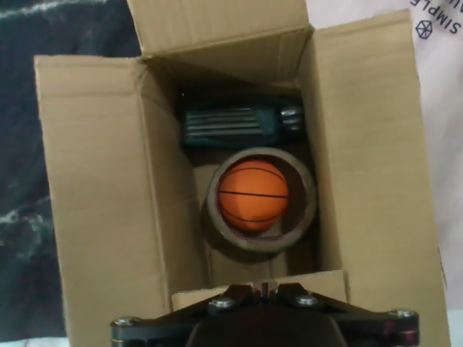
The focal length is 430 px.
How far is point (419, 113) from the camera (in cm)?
24.8
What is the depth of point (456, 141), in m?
0.410
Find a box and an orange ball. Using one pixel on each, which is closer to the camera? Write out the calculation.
Box: pixel (226, 46), depth: about 27.5 cm
Orange ball: pixel (254, 194), depth: about 34.4 cm
Comparison: 27.5 < 34.4
Closer to the camera: box
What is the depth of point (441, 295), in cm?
24.2
